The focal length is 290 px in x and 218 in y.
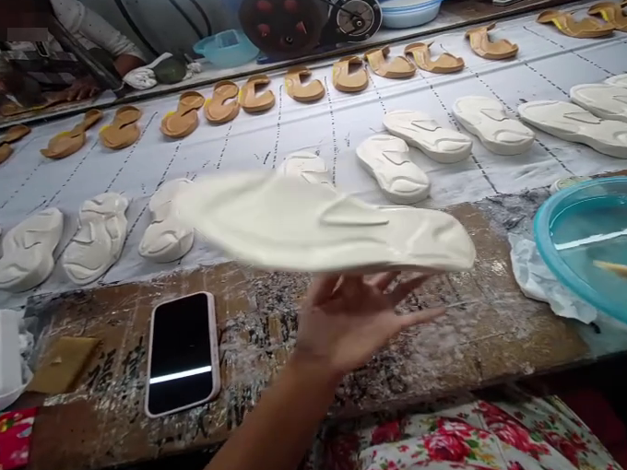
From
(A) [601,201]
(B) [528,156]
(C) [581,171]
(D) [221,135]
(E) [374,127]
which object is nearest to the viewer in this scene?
(A) [601,201]

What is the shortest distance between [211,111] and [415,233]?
0.823 m

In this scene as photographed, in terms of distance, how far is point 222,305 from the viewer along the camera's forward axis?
427 mm

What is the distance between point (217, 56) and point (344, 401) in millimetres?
1235

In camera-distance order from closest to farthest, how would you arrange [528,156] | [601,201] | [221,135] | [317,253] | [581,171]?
[317,253]
[601,201]
[581,171]
[528,156]
[221,135]

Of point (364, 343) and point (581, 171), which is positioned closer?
point (364, 343)

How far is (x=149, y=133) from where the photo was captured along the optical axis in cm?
84.5

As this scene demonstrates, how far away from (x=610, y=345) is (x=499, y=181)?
30.9 cm

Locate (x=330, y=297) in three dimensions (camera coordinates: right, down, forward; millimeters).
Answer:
(16, 69, 264)

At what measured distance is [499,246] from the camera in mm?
351

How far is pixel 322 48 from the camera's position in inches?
33.76

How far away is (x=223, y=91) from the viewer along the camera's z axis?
0.885m

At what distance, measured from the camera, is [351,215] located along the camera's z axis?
8.82 inches

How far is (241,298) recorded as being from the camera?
0.422 metres

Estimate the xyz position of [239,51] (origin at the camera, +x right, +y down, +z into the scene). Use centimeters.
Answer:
(-24.4, -80.3, 92.6)

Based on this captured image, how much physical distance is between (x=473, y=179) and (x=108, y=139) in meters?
0.947

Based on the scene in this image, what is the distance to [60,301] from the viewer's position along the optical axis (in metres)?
0.504

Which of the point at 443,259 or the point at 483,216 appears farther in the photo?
the point at 483,216

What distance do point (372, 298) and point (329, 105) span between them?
0.671 metres

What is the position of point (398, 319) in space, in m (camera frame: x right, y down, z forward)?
(0.076, 0.097, 0.264)

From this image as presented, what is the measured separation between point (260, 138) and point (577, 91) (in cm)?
69.3

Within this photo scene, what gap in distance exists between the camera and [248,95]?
2.660ft

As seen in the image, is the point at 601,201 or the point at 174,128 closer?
the point at 601,201
